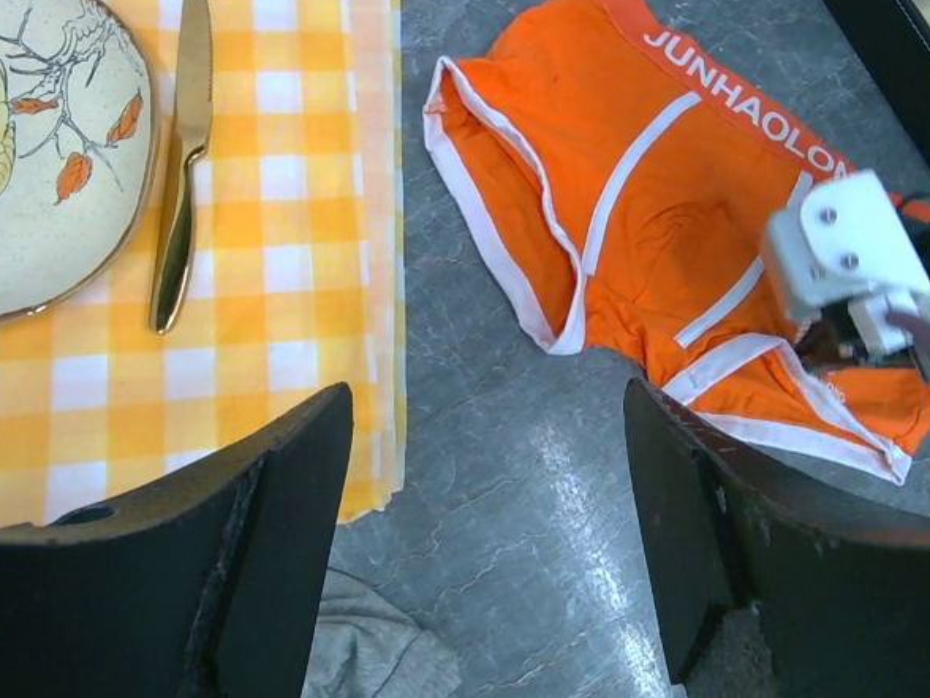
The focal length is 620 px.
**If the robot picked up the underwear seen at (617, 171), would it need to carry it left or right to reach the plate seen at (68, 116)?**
Left

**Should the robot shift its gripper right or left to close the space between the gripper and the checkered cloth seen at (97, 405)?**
Left

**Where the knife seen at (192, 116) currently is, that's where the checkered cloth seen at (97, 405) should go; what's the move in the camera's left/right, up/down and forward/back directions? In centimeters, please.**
2.9 centimetres to the right / 15.4 centimetres up / 3.7 centimetres forward

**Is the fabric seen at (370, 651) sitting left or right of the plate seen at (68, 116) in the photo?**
Right

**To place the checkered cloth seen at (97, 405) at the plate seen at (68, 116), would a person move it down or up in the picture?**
Up

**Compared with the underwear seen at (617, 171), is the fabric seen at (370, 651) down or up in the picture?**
Down

